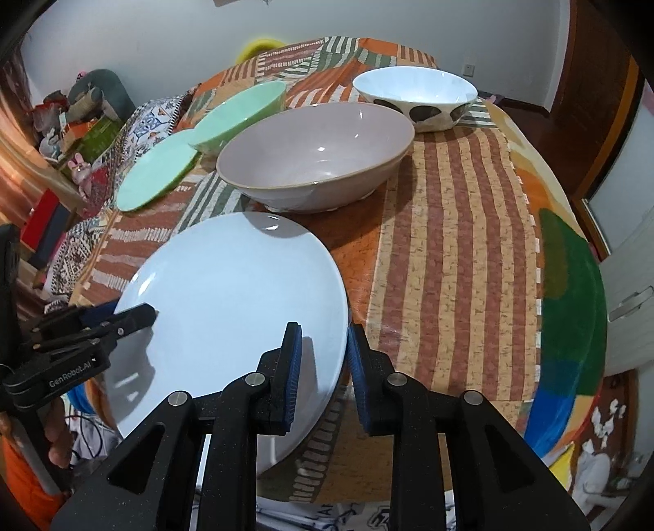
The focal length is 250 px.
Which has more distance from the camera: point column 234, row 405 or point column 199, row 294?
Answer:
Point column 199, row 294.
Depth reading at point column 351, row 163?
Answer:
20.7 centimetres.
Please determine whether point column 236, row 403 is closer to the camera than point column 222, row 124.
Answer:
Yes.
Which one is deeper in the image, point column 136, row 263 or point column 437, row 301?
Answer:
Point column 136, row 263.
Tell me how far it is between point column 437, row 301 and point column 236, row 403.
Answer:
12.8 centimetres.
